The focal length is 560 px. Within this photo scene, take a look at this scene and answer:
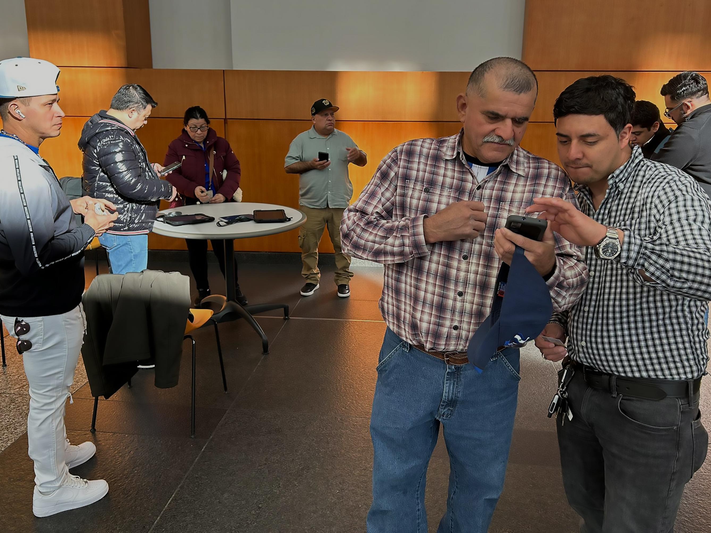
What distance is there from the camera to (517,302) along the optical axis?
1.37 m

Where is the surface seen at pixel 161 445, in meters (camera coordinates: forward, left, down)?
(2.88, 1.00, 0.93)

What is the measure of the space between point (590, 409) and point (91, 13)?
21.4 feet

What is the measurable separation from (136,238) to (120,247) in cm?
11

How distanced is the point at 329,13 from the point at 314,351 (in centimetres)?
414

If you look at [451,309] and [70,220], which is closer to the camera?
[451,309]

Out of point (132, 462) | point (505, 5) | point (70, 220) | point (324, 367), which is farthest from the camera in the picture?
point (505, 5)

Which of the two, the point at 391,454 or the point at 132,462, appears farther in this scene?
the point at 132,462

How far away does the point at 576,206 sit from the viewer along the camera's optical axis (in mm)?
1593

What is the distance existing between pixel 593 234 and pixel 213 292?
4.66 metres

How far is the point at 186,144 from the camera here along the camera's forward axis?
496 cm

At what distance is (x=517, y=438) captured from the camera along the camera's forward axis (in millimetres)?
2987

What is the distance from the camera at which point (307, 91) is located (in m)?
6.18

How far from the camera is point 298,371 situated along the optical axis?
12.3 ft

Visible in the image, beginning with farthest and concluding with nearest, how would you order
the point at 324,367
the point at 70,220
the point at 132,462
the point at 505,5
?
1. the point at 505,5
2. the point at 324,367
3. the point at 132,462
4. the point at 70,220

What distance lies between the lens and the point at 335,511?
7.87 ft

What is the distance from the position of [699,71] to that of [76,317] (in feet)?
20.4

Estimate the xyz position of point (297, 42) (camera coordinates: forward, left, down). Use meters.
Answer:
(6.41, 0.67, -2.58)

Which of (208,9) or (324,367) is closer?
(324,367)

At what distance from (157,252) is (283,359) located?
3492 millimetres

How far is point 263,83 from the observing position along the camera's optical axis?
6213 millimetres

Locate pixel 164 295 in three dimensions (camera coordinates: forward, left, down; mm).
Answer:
(2712, 936, 139)

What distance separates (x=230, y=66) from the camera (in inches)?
262
